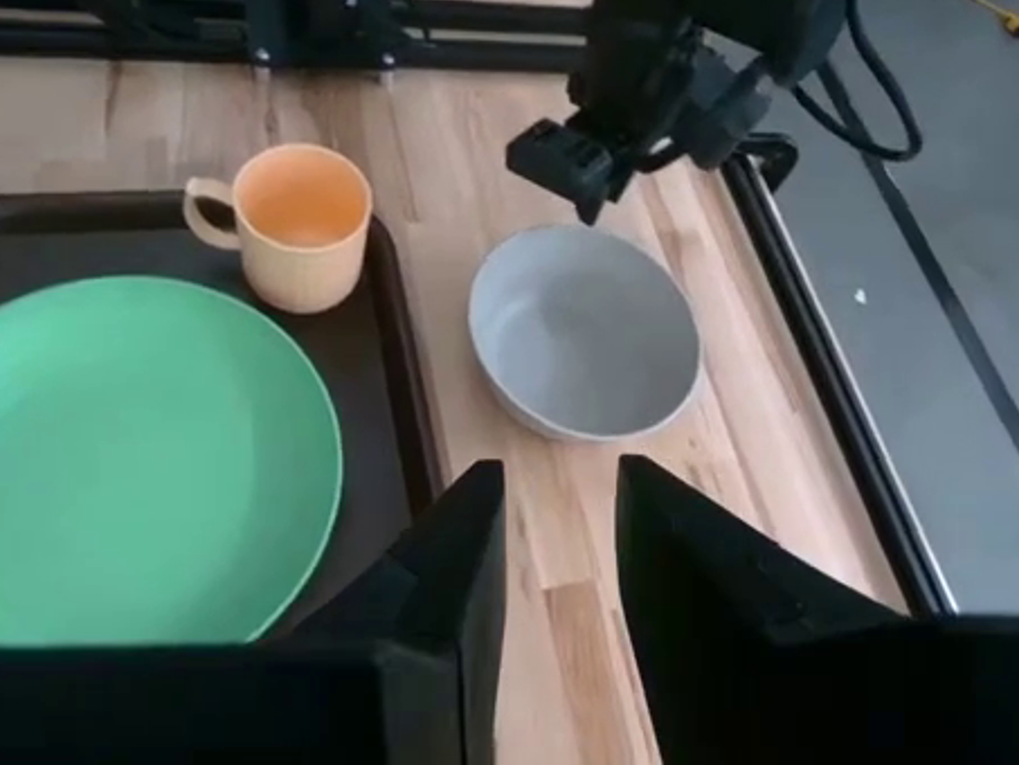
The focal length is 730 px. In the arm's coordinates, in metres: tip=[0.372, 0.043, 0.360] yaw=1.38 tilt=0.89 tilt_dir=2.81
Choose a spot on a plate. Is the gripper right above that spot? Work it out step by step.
Plate: pixel (95, 496)
Going straight down, the gripper lands at: (396, 702)
Gap right in the image: about -0.189 m
Gap up in the image: about 0.107 m
Image right, in the arm's axes = (cos(yaw), sin(yaw)) = (cos(1.38), sin(1.38)) = (0.190, 0.982)
Image up, in the arm's axes = (-sin(yaw), cos(yaw)) = (-0.982, 0.190)
Move = gap right * image right + gap up * image up = -0.189 * (0.190, 0.982) + 0.107 * (-0.982, 0.190) = (-0.141, -0.165) m
New position = tip + move = (0.372, 0.043) + (-0.141, -0.165) = (0.231, -0.122) m
Distance to move = sqrt((-0.141)^2 + (-0.165)^2) = 0.217 m
Lined up (within 0.02 m)? 0.217 >= 0.02, so no
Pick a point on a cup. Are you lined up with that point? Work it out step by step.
Cup: pixel (300, 192)
Going straight down, the gripper lands at: (396, 702)
Gap right in the image: about -0.091 m
Gap up in the image: about 0.311 m
Image right, in the arm's axes = (cos(yaw), sin(yaw)) = (cos(1.38), sin(1.38)) = (0.190, 0.982)
Image up, in the arm's axes = (-sin(yaw), cos(yaw)) = (-0.982, 0.190)
Move = gap right * image right + gap up * image up = -0.091 * (0.190, 0.982) + 0.311 * (-0.982, 0.190) = (-0.323, -0.030) m
New position = tip + move = (0.372, 0.043) + (-0.323, -0.030) = (0.049, 0.013) m
Distance to move = sqrt((-0.323)^2 + (-0.030)^2) = 0.324 m
Lined up (within 0.02 m)? 0.324 >= 0.02, so no
